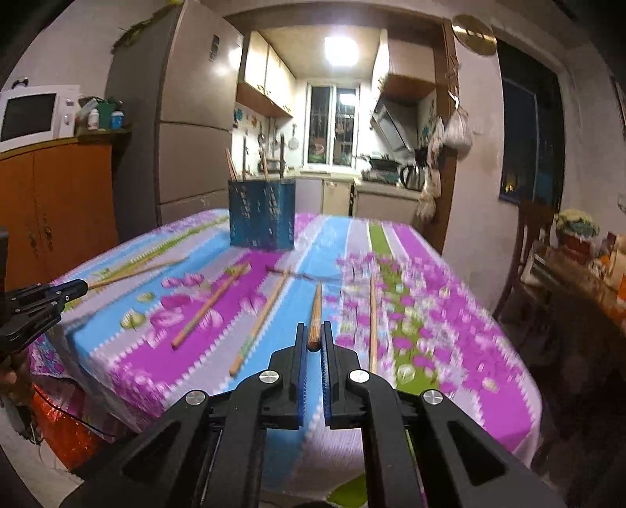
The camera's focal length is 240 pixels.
Question: Compare the cloth located at (450, 352) with the spot at pixel (259, 63): which one is closer to the camera?
Answer: cloth located at (450, 352)

Question: Camera-wise, the spot at pixel (378, 248) or the spot at pixel (508, 255), which is closer?
Answer: spot at pixel (378, 248)

Question: Compute the depth of the spot at pixel (359, 94) in camera coordinates. I need it in cm. Leave out the unit.
Answer: 287.6

